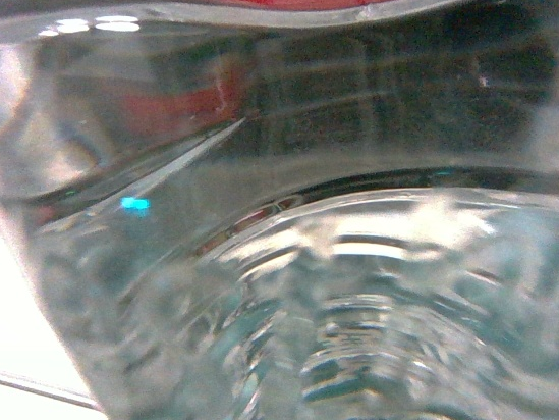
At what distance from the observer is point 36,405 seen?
0.237m

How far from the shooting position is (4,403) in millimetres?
243

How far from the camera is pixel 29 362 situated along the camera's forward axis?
25.6 centimetres

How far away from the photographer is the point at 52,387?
0.240m

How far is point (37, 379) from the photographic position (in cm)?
24.6

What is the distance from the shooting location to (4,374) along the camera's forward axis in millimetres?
253
